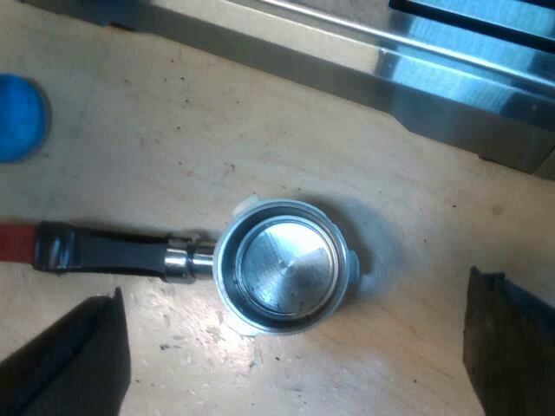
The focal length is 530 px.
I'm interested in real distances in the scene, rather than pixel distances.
[INFO] spatial distance the point at (147, 365) to the point at (55, 369): 8.2 inches.
[INFO] which farther the point at (216, 17) vs the point at (147, 365): The point at (147, 365).
[INFO] larger camera distance the point at (178, 28) or the point at (519, 376): The point at (178, 28).
